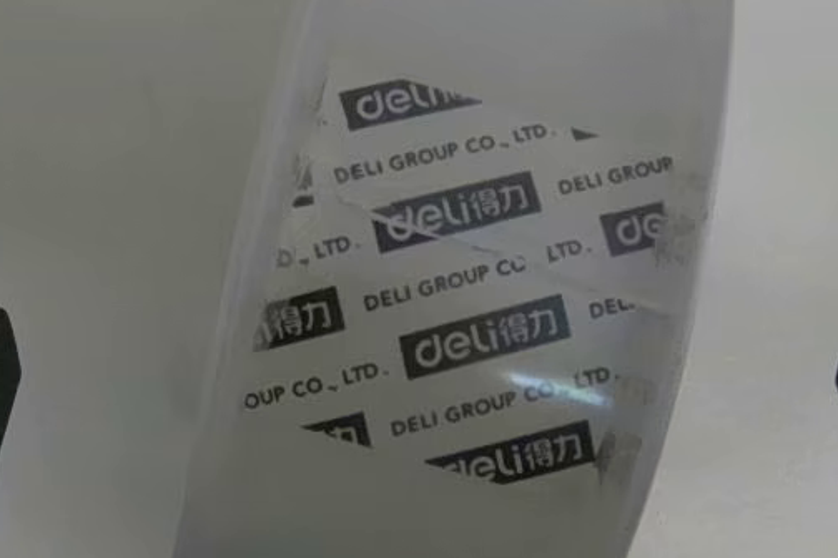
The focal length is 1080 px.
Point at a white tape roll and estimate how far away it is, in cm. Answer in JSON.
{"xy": [481, 178], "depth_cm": 8.5}
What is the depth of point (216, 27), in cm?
17.5
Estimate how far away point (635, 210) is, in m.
0.086
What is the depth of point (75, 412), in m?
0.189
